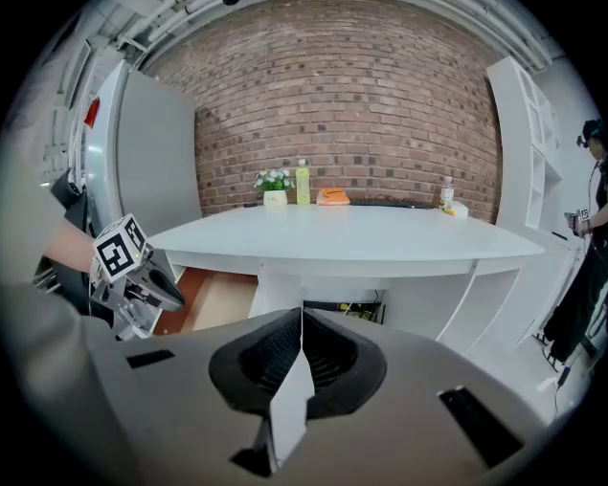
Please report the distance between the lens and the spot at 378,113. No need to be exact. 54 centimetres
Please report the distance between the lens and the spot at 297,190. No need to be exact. 69 centimetres
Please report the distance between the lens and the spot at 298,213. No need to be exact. 48 centimetres
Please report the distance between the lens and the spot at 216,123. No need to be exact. 65 centimetres
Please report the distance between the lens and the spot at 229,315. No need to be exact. 37 centimetres
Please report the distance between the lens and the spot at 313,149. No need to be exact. 67 centimetres
